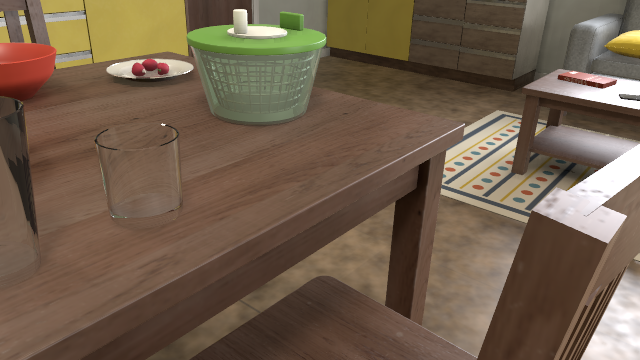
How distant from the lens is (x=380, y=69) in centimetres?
459.2

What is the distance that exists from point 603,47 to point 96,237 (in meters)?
3.670

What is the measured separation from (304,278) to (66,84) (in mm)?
979

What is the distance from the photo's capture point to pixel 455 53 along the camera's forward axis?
13.656 ft

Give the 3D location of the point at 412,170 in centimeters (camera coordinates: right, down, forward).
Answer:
(15.6, -1.6, 87.8)

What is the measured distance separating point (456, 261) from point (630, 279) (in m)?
0.586

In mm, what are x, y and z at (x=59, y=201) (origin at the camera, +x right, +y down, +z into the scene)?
(-299, 25, 597)

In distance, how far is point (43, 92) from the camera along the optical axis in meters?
0.995

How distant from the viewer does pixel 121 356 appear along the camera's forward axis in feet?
1.641

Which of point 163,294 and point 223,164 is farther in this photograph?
point 223,164

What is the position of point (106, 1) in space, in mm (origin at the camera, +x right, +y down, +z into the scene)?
(-1080, -903, 2633)

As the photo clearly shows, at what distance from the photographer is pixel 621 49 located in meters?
3.133

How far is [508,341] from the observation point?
0.896 ft

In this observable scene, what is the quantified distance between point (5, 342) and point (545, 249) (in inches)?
15.07

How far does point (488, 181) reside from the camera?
2.481 meters

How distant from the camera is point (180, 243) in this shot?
1.716 ft

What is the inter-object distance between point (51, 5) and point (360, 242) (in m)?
1.823

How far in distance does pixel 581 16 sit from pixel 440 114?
155.4 cm

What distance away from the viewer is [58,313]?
422mm

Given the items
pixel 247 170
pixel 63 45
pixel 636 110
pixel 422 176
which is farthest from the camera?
pixel 63 45

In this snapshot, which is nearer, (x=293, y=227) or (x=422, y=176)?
(x=293, y=227)

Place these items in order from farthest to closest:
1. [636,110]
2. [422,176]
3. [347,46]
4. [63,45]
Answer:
[347,46], [63,45], [636,110], [422,176]
